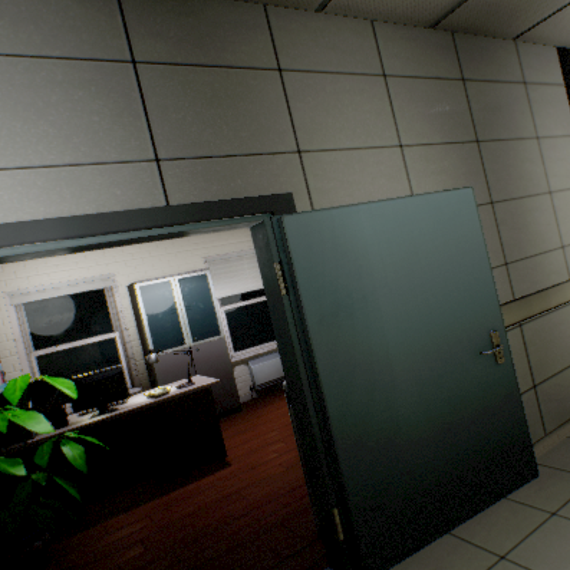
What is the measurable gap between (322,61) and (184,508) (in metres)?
3.73

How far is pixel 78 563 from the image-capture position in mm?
3645

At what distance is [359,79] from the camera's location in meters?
2.95

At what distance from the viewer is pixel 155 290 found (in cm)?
665

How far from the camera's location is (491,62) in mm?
3620

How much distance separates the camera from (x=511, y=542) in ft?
8.15

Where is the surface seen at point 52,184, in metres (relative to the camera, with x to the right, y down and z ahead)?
(-0.99, -0.44, 2.08)

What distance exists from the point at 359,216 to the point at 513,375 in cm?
155

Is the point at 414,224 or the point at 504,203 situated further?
the point at 504,203

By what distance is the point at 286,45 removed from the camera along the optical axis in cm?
272

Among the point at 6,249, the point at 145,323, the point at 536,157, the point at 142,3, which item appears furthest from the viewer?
the point at 145,323

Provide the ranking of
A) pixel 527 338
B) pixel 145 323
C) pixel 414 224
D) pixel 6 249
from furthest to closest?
pixel 145 323
pixel 527 338
pixel 414 224
pixel 6 249

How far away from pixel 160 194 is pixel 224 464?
354 centimetres

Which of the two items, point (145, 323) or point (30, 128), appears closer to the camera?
point (30, 128)

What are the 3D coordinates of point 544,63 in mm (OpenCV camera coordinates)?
(2384, -2021, 3984)

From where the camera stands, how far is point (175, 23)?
2.42m

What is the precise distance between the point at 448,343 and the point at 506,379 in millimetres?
550

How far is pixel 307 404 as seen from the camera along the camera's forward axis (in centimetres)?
252

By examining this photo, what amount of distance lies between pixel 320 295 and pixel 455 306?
97 cm

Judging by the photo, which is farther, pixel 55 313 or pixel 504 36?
pixel 55 313

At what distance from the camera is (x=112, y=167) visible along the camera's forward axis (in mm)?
2202

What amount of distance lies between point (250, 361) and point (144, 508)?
354 centimetres

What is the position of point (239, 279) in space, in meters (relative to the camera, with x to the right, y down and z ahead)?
(-0.73, -0.10, 7.76)
